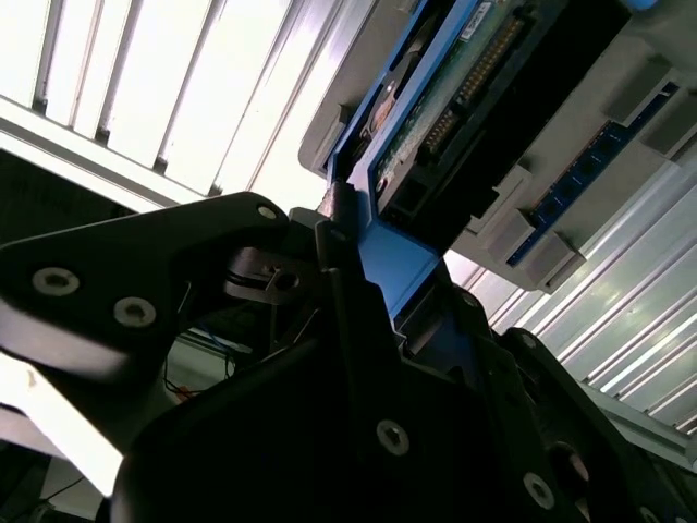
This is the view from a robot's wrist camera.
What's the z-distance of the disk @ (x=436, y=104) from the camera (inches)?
approx. 5in
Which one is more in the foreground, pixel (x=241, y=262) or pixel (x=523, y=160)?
pixel (x=241, y=262)
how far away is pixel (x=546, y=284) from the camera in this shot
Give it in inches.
approx. 12in
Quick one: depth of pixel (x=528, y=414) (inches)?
approx. 3in
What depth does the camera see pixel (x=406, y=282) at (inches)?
approx. 5in
